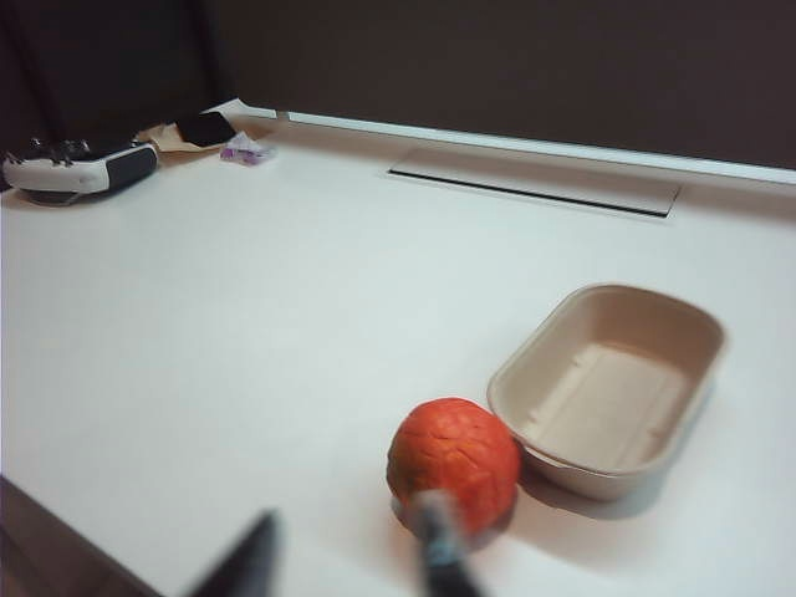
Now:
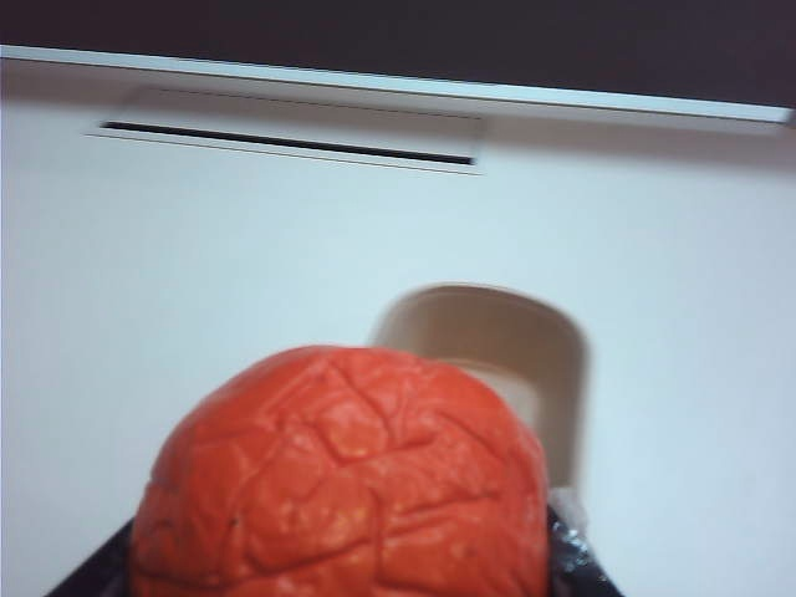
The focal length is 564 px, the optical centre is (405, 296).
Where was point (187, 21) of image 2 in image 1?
[457, 104]
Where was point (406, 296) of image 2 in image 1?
[584, 287]
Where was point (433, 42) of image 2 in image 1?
[648, 123]
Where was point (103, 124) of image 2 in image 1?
[387, 172]
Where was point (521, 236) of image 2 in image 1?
[697, 274]
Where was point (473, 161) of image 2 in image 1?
[667, 215]
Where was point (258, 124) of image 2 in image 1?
[495, 178]
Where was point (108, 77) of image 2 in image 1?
[395, 142]
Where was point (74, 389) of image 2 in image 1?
[359, 319]
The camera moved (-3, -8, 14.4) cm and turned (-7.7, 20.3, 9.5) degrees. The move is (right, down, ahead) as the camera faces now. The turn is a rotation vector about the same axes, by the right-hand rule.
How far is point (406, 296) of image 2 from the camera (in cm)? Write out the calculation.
In image 1: (584, 287)
Lens distortion: small
With the camera's turn undone = (584, 287) rotated by (7.7, -20.3, -9.5) degrees = (370, 200)
Disparity in y = 200 − 296 = -96 px
Pixels from centre = 200 − 296 = -96 px
Depth = (focal length × move down − pixels from centre × move ahead) / disparity = (564 × (-8) − (-96) × 14.4) / (-96) = (-4512 − (-1382.4)) / (-96) = -3129.6 / (-96) = 32.6 cm
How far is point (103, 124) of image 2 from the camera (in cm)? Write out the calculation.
In image 1: (387, 172)
Lens distortion: small
With the camera's turn undone = (387, 172) rotated by (7.7, -20.3, -9.5) degrees = (140, 98)
Disparity in x = 140 − 103 = 37 px
Pixels from centre = 140 − 405 = -265 px
Depth = (focal length × move right − pixels from centre × move ahead) / disparity = (564 × (-3) − (-265) × 14.4) / 37 = (-1692 − (-3816)) / 37 = 2124 / 37 = 57.4 cm
